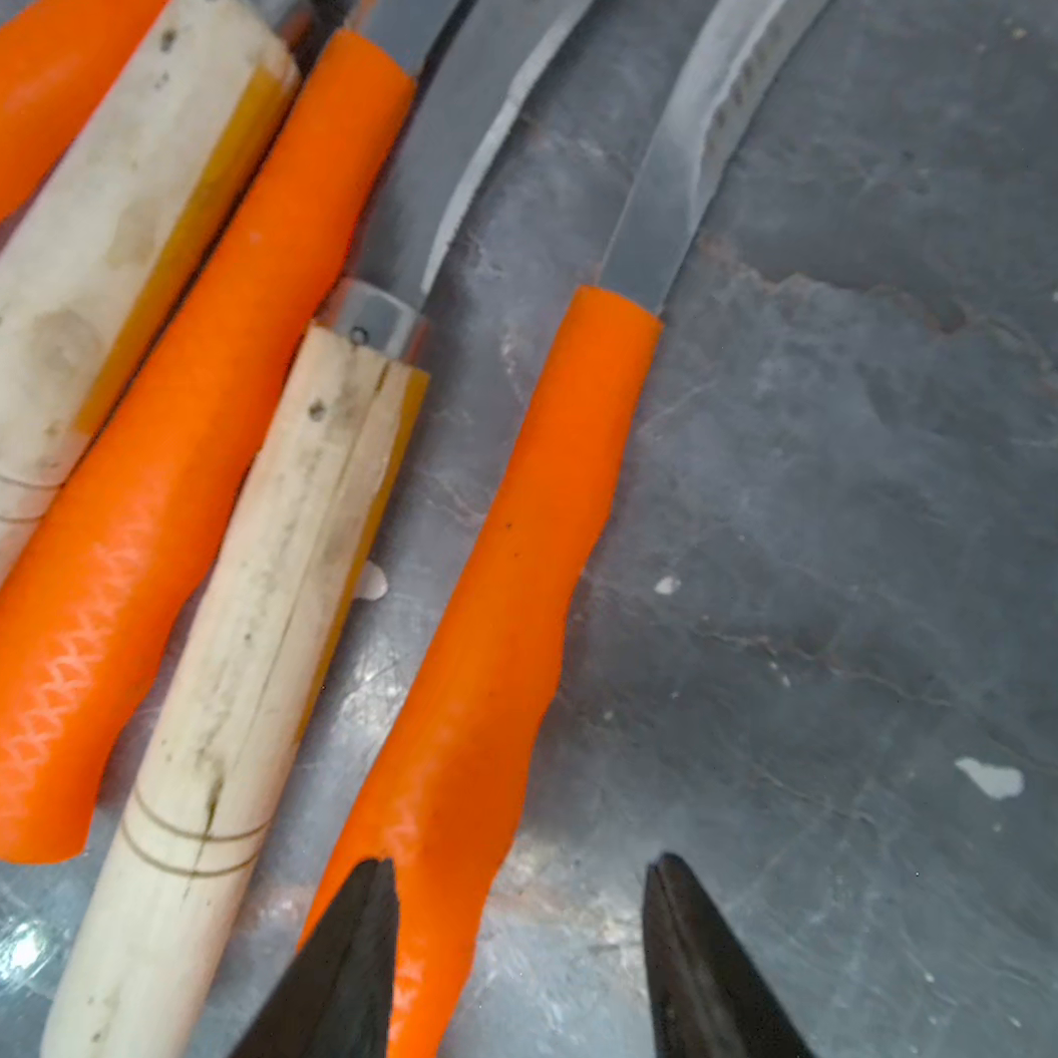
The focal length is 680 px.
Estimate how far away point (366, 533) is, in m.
0.11
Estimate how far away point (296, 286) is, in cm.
11.5
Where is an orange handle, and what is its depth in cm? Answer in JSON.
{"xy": [120, 555], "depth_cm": 11.4}
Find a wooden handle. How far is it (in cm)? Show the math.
Location: (201, 805)
Edges: (164, 705), (294, 752)
Span in pixels = sqrt((294 - 164)^2 + (752 - 705)^2) = 138 px
Actual span ≈ 2.2 cm
Distance from the camera = focal length * actual span / span in pixels = 680 * 2.2 / 138 = 10.8 cm
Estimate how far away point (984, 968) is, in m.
0.12
